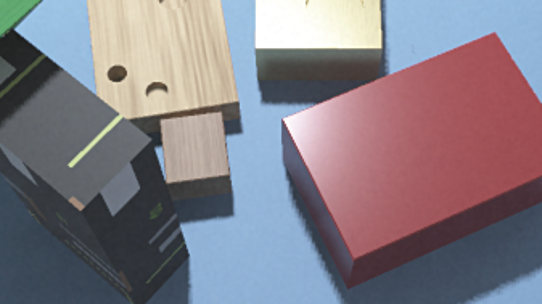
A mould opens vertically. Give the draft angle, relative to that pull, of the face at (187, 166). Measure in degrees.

approximately 90 deg

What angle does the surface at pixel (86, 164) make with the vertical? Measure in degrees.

approximately 90 deg

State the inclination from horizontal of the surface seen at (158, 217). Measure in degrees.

approximately 90 deg

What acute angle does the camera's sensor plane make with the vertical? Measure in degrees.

approximately 65 deg

